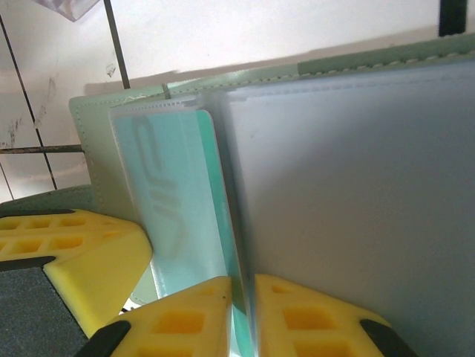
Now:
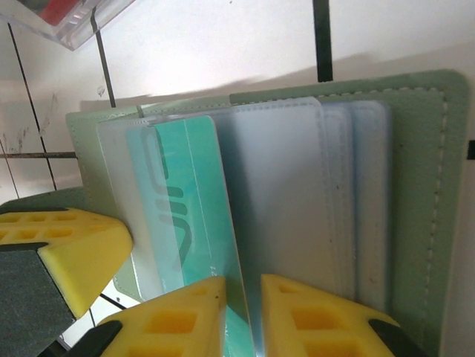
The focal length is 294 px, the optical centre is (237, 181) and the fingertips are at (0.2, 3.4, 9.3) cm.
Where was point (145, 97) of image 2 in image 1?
[171, 73]
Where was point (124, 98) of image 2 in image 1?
[142, 77]
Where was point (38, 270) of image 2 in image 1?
[45, 291]
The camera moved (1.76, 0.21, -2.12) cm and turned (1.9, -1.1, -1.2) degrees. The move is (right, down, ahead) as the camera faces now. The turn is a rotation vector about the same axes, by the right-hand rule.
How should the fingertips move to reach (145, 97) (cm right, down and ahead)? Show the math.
In image 1: (171, 73)
Lens distortion: small
With the camera's turn undone = (171, 73) rotated by (-1.9, 1.1, 1.2) degrees = (180, 83)
Disparity in x = 180 − 145 = 35 px
Pixels from centre = 180 − 237 = -57 px
Depth = (focal length × move right − pixels from centre × move ahead) ÷ disparity = (294 × 1.76 − (-57) × (-2.12)) ÷ 35 = (517.44 − 120.84) ÷ 35 = 396.6 ÷ 35 = 11.3 cm
Right of the camera = (x − centre x) × depth ÷ focal length = (145 − 237) × 11.3 ÷ 294 = -3.5 cm
Down from the camera = (y − centre y) × depth ÷ focal length = (97 − 181) × 11.3 ÷ 294 = -3.2 cm
Offset = (right, down, depth) − fingertips = (-3.5, -3.2, 11.3) − (0.2, 3.4, 9.3) = (-3.7, -6.6, 2.0) cm
Would the fingertips close on that exact spot? no
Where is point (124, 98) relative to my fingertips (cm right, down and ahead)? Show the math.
In image 1: (142, 77)
Lens distortion: small
With the camera's turn undone = (142, 77) rotated by (-1.9, 1.1, 1.2) degrees = (151, 87)
Disparity in x = 151 − 124 = 27 px
Pixels from centre = 151 − 237 = -86 px
Depth = (focal length × move right − pixels from centre × move ahead) ÷ disparity = (294 × 1.76 − (-86) × (-2.12)) ÷ 27 = (517.44 − 182.32) ÷ 27 = 335.12 ÷ 27 = 12.4 cm
Right of the camera = (x − centre x) × depth ÷ focal length = (124 − 237) × 12.4 ÷ 294 = -4.8 cm
Down from the camera = (y − centre y) × depth ÷ focal length = (98 − 181) × 12.4 ÷ 294 = -3.5 cm
Offset = (right, down, depth) − fingertips = (-4.8, -3.5, 12.4) − (0.2, 3.4, 9.3) = (-5.0, -6.9, 3.1) cm
Would the fingertips close on that exact spot? no
